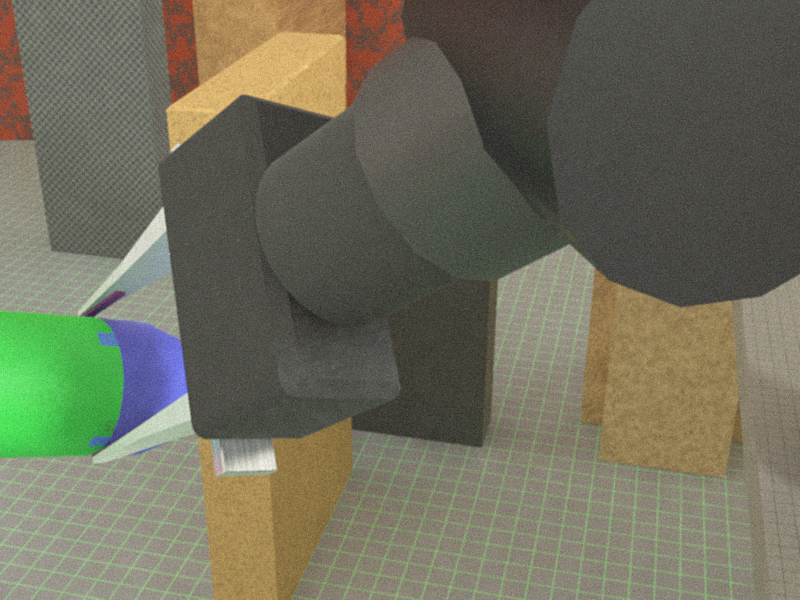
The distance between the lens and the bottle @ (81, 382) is 43.1 cm.
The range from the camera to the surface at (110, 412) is 44.1 cm.
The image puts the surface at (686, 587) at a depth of 169.5 cm.
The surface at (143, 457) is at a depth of 200.3 cm.
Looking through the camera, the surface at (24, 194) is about 320.1 cm away.
